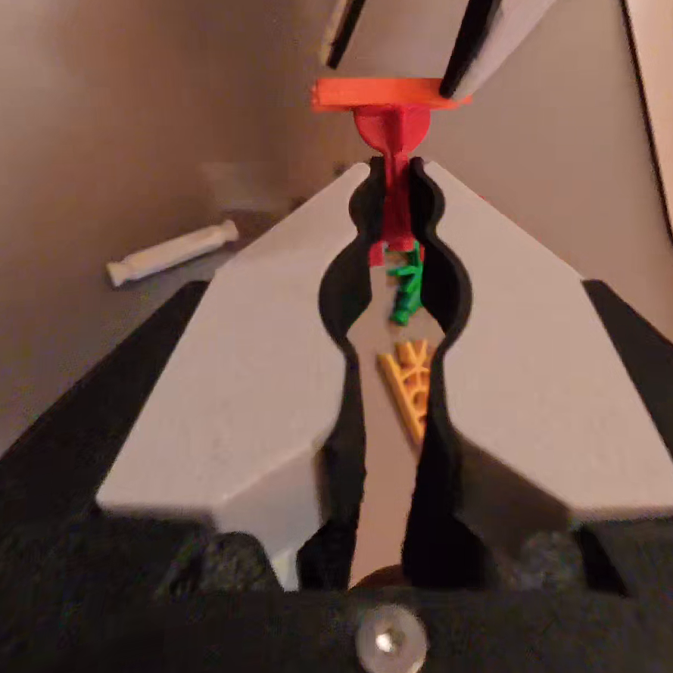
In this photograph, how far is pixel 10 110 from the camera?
0.477 feet

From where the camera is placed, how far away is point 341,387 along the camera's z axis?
0.260ft

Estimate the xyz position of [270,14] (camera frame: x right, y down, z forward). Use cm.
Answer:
(-1.9, -9.7, 17.1)

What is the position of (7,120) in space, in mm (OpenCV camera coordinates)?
(-77, -52, 146)

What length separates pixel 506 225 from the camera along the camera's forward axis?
0.103m

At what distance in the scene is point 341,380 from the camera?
0.263ft

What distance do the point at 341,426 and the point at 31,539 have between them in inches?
1.28

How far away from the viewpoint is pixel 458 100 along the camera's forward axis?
13.2 cm

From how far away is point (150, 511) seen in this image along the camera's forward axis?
7.0cm

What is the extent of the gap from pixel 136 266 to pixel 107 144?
3.2 cm

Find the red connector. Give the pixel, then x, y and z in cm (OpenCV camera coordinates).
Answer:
[392,125], at (1.3, -4.9, 13.5)

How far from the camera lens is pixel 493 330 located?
8.5 cm

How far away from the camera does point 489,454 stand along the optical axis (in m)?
0.071
